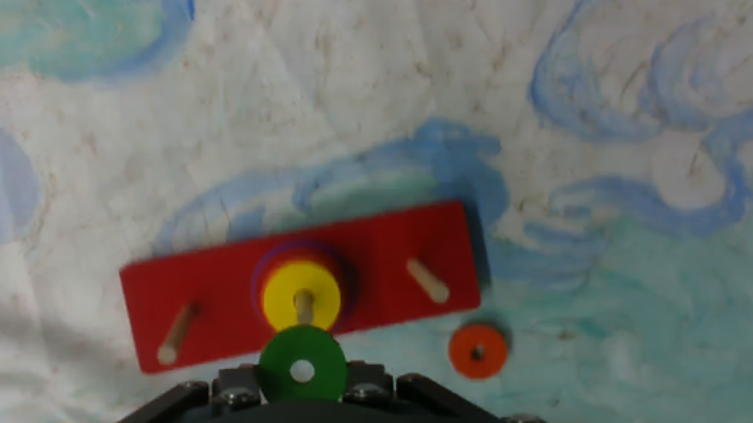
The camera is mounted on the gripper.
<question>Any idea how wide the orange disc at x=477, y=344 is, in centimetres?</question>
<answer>3.1 cm.</answer>
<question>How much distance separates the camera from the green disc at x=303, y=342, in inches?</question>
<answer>6.6 in.</answer>
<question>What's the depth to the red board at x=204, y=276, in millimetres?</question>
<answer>348 mm.</answer>
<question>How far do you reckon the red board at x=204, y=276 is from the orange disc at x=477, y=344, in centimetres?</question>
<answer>14.8 cm.</answer>
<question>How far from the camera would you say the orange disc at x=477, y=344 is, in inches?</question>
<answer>14.2 in.</answer>
